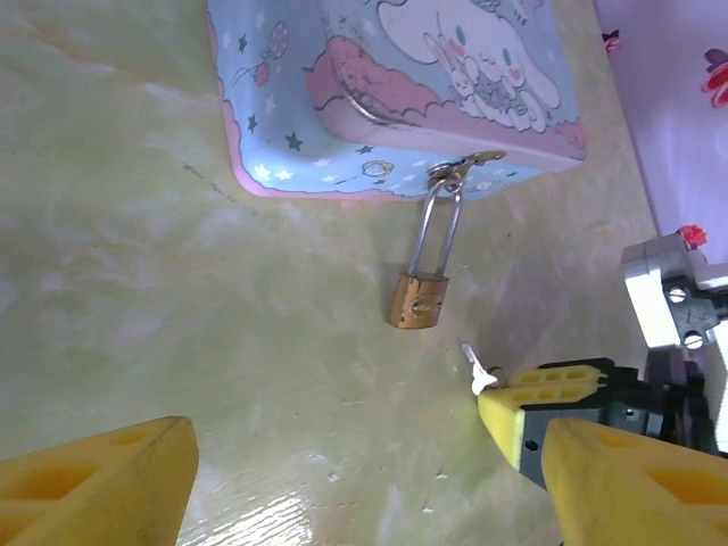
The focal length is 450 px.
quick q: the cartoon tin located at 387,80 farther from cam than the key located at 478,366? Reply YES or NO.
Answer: NO
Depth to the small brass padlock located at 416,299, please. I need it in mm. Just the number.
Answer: 211
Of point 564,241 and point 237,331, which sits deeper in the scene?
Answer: point 564,241
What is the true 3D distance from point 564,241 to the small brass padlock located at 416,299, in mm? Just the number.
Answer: 217
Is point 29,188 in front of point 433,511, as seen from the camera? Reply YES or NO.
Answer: YES
